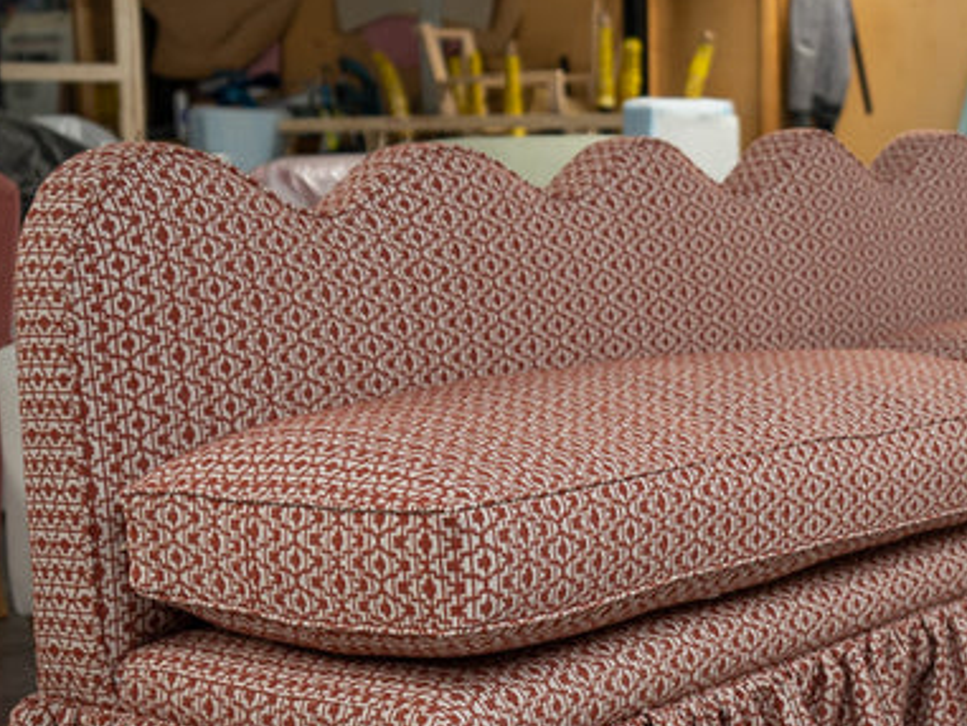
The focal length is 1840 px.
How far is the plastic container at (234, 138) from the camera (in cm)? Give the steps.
Endpoints: (187, 138), (281, 138)
True size: about 37.2 cm
Size in the image = 281 - 187 = 94 px
Distance from the camera = focal length * true size / size in the image = 1840 * 37.2 / 94 = 728.2 cm
